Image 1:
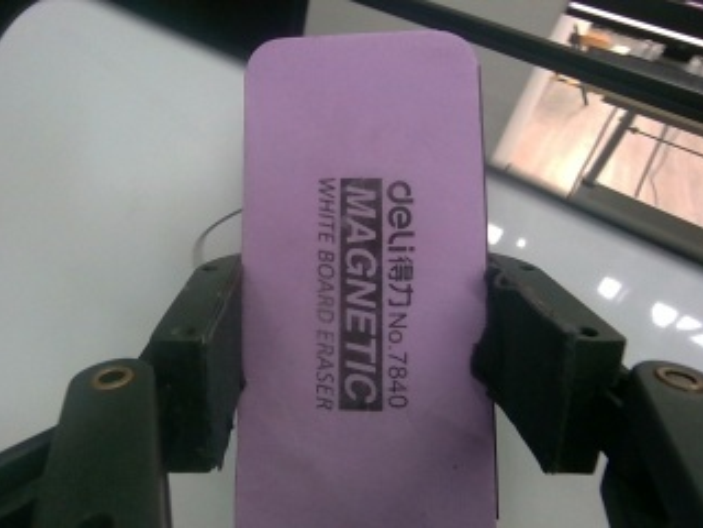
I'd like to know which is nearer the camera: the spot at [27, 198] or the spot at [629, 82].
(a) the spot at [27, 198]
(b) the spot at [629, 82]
a

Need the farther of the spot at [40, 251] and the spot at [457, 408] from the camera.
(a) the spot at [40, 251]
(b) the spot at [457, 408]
a

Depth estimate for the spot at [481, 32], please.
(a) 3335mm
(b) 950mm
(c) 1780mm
b

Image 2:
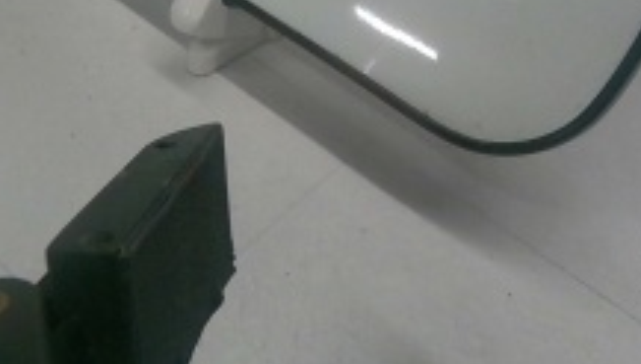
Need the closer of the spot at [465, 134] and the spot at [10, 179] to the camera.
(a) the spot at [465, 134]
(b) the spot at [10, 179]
a

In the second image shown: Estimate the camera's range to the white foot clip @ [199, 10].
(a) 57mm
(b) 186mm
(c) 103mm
b

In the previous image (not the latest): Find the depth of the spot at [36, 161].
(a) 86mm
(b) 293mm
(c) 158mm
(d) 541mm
c

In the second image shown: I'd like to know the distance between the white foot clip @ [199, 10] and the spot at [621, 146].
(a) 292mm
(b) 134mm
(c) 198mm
b

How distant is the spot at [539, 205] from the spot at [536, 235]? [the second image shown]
10mm

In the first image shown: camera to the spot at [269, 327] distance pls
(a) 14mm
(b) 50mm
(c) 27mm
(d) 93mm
d

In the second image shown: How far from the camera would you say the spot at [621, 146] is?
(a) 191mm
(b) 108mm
a

